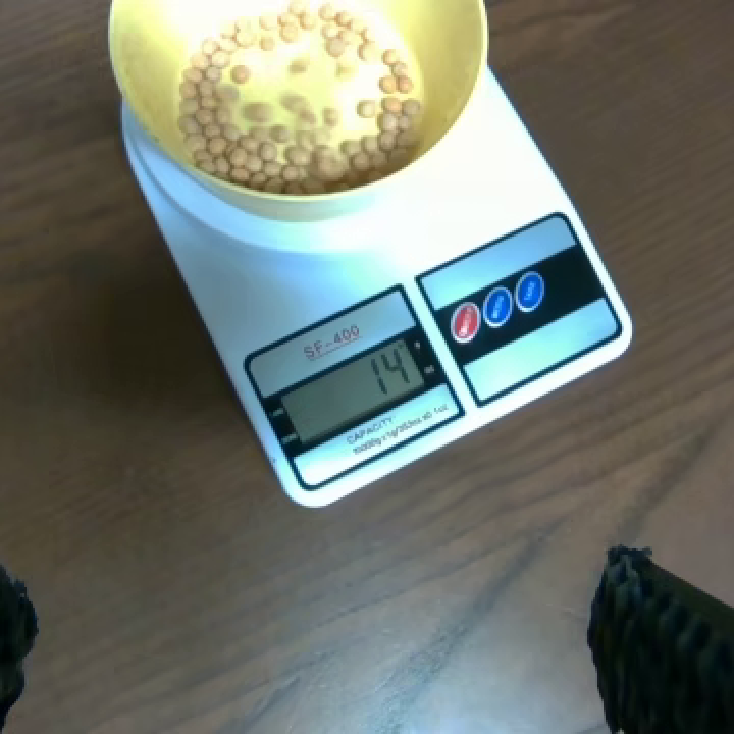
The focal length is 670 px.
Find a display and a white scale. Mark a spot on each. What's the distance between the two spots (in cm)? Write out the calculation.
Display: pixel (380, 378), depth ≈ 24.9 cm
White scale: pixel (394, 339), depth ≈ 25.2 cm
Difference across the image ≈ 1.6 cm
Depth difference = 25.2 - 24.9 = 0.3 cm
Total distance = √(difference across the image² + depth difference²) = √(1.6² + 0.3²) = 1.6 cm
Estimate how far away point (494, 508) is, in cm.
25.8
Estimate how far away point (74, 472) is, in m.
0.255
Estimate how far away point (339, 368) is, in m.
0.248
